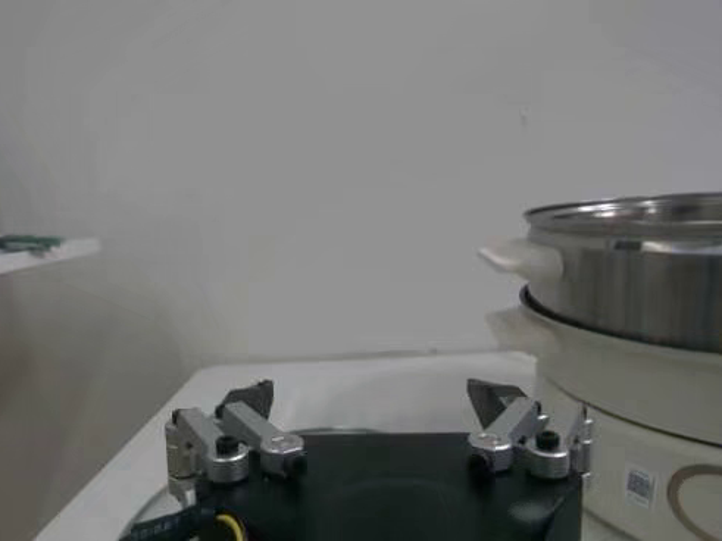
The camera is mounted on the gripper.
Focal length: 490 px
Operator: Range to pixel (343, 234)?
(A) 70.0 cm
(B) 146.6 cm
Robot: A
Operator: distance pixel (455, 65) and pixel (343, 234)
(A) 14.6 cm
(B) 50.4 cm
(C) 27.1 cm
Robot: C
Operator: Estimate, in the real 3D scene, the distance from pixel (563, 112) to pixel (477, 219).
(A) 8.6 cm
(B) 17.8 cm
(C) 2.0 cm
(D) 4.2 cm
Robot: B
